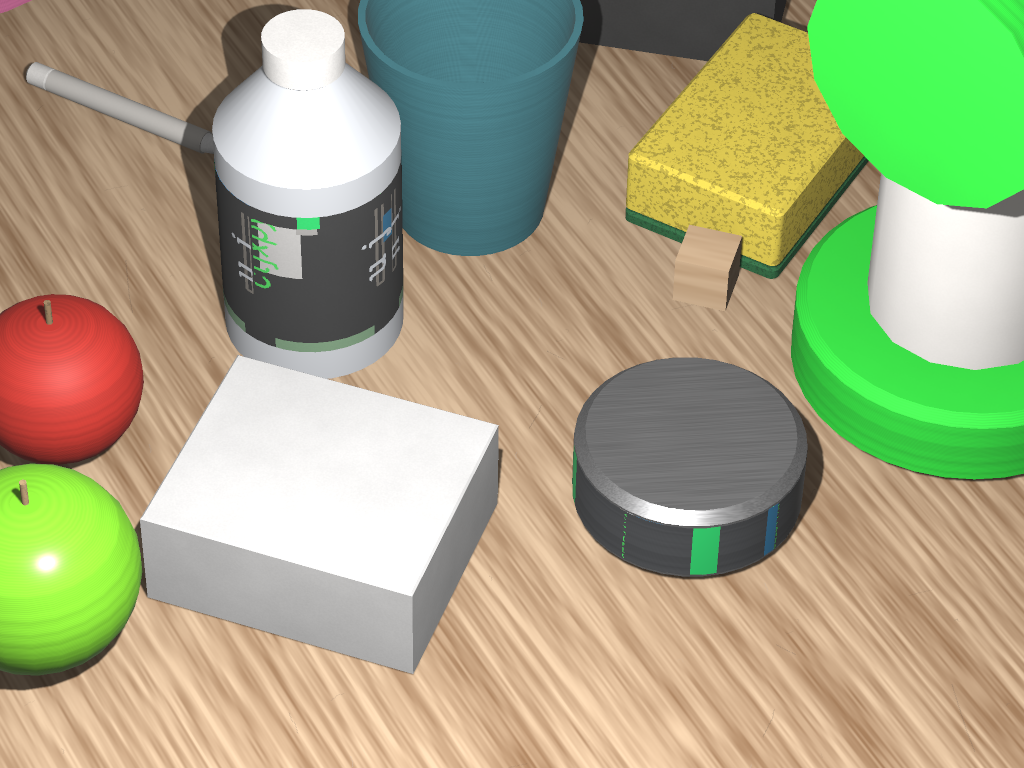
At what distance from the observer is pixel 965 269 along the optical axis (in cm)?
118.6

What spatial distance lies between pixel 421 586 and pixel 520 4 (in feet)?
0.900

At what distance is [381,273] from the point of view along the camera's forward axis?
4.064ft

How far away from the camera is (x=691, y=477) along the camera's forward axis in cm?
118.0

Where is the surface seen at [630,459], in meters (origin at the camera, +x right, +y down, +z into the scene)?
(0.043, 0.027, 1.185)

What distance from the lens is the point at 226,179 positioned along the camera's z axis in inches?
47.55

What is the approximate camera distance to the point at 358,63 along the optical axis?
54.83 inches

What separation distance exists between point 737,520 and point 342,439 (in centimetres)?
14.4

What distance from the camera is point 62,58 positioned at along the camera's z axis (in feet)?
4.568

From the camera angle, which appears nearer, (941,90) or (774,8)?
(941,90)

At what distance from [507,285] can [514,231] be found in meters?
0.023

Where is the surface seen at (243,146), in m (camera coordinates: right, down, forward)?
(-0.098, -0.086, 1.196)

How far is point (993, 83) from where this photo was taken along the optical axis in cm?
109.5

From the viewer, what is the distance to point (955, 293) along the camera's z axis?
119.5 cm

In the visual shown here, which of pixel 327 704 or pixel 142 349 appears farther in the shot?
pixel 142 349

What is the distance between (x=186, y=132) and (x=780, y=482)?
12.43 inches

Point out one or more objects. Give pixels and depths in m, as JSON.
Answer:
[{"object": "cup", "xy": [474, 129], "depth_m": 1.250}, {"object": "sponge", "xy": [745, 150], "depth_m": 1.302}]
